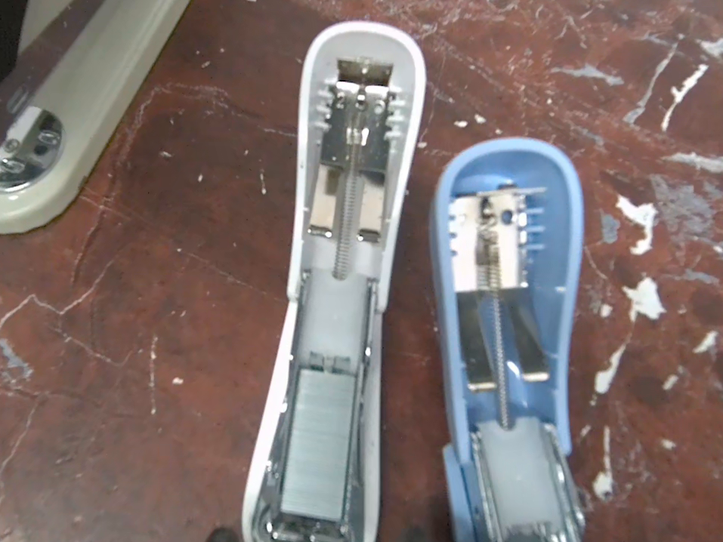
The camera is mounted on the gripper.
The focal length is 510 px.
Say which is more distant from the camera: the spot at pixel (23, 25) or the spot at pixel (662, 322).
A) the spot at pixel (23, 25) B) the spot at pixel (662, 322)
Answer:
B
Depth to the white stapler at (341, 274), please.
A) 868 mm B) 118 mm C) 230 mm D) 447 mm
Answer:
B
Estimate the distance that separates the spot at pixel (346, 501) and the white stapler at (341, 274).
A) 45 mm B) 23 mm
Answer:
A
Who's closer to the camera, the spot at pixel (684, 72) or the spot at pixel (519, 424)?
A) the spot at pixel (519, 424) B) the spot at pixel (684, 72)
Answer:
A
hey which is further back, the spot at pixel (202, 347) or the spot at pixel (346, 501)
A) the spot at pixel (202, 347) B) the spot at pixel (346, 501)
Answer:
A
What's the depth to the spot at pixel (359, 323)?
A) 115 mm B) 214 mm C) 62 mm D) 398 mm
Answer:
A
